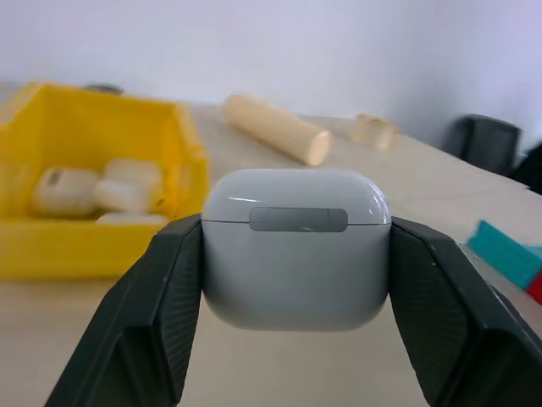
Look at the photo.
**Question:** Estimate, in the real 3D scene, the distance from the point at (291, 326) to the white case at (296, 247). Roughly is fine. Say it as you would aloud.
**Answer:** Two centimetres

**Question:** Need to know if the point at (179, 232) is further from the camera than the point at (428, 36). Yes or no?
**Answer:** No

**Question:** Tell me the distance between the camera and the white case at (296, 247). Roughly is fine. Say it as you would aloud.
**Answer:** Nine centimetres

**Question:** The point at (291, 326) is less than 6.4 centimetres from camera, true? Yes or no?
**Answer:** No

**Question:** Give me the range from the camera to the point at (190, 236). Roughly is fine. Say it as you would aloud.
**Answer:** Eight centimetres

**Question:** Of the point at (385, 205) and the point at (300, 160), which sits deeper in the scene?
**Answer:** The point at (300, 160)

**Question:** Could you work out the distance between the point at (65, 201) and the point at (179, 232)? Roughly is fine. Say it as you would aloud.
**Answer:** Twenty-two centimetres

